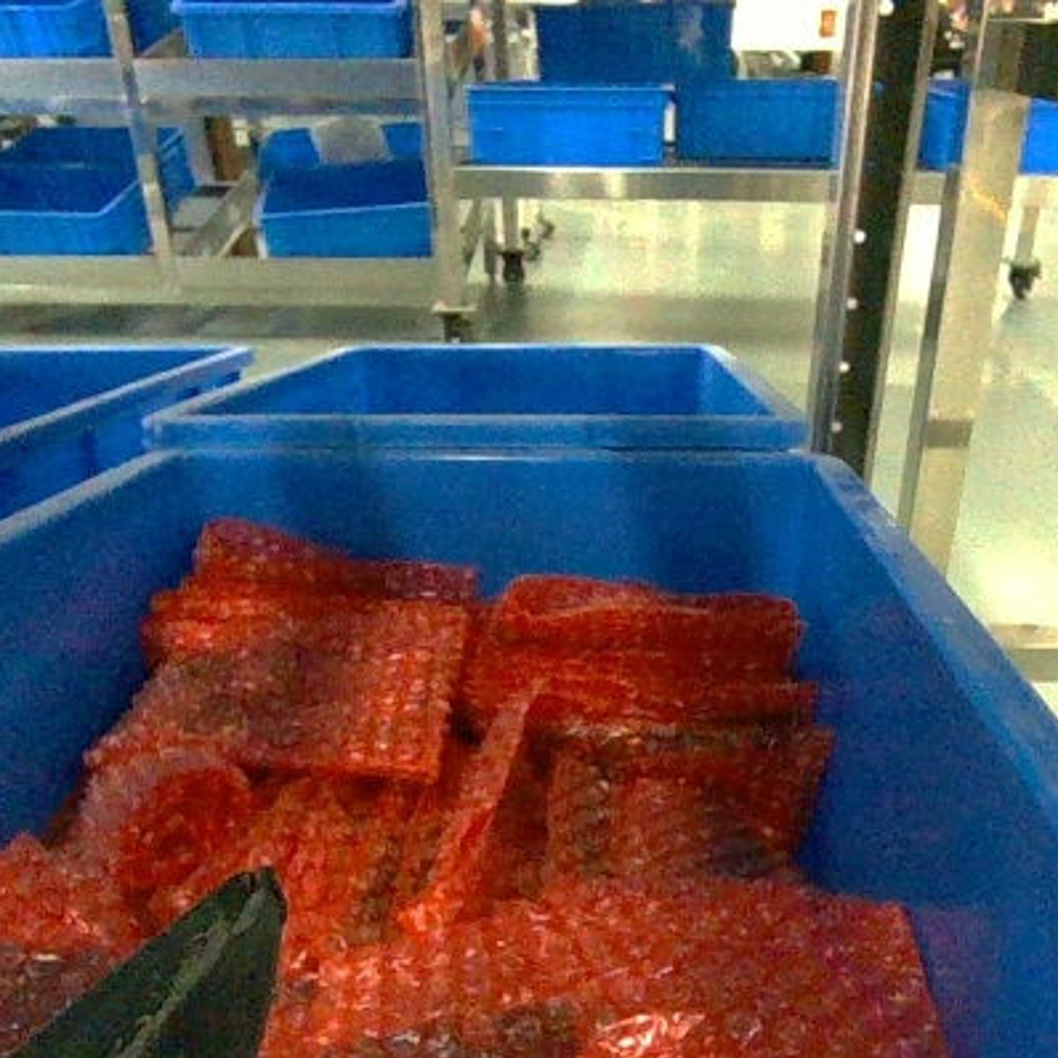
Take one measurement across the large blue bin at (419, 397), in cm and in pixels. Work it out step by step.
Actual size ≈ 35.0 cm
Opposite edges: (203, 397), (782, 397)
Size in pixels = 782 − 203 = 579 px
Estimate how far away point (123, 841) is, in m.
0.335
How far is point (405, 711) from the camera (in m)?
0.414
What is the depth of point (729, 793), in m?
0.446
